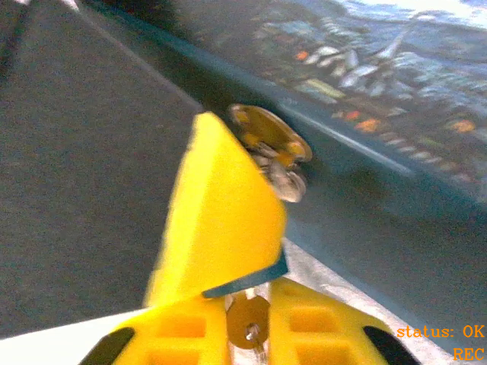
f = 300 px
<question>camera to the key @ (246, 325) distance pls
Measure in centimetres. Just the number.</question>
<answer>7.7</answer>
